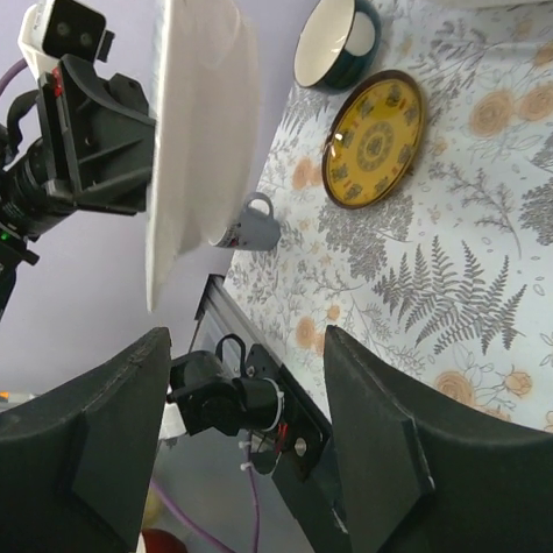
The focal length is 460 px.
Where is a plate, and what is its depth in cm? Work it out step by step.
Pixel: (373, 140)
Endpoints: (341, 205), (406, 75)
Apparent size = √((406 − 341)² + (205 − 75)²) = 145 px
True size ≈ 14.6 cm
Distance = focal length × true size ÷ apparent size = 460 × 14.6 ÷ 145 = 46.3 cm
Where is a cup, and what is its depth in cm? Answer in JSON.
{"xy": [341, 34], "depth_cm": 48.5}
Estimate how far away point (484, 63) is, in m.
0.396
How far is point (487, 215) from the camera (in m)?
0.370
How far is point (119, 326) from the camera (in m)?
0.801
